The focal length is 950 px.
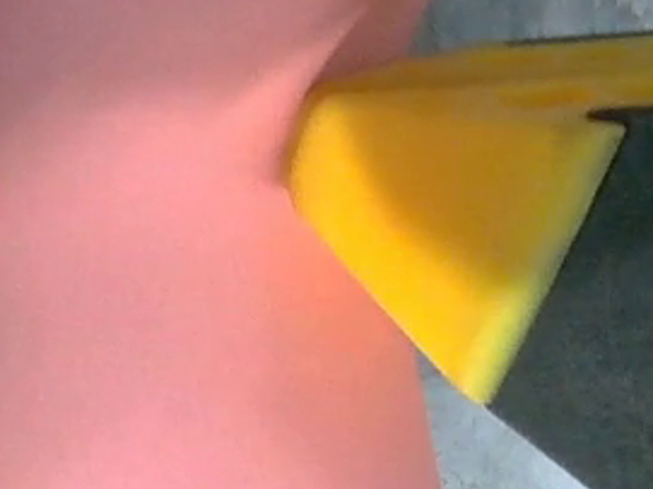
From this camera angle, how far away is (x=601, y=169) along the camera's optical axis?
4.11 inches

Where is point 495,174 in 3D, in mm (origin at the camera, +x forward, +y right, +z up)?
(108, 18, 7)

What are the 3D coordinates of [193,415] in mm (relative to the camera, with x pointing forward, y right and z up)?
(125, -18, -23)

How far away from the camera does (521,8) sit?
0.596 feet

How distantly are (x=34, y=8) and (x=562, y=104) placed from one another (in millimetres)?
60

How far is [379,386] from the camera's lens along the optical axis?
161mm

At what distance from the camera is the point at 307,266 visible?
13.8 cm

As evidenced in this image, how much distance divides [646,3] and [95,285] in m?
0.191

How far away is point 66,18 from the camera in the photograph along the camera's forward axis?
8.6 centimetres

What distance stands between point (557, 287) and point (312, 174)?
0.034m

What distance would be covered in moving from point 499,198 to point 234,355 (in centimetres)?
4.2

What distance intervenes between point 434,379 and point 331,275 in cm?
7.0

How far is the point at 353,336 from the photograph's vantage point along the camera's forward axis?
15.1cm

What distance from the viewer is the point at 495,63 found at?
133mm

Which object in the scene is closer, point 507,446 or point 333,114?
point 333,114

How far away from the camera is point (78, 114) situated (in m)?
0.092

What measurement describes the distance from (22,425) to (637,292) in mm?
69

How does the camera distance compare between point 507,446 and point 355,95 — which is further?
point 507,446

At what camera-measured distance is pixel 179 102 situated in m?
0.104

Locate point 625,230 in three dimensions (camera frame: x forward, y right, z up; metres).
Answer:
(0.107, 0.032, 0.001)
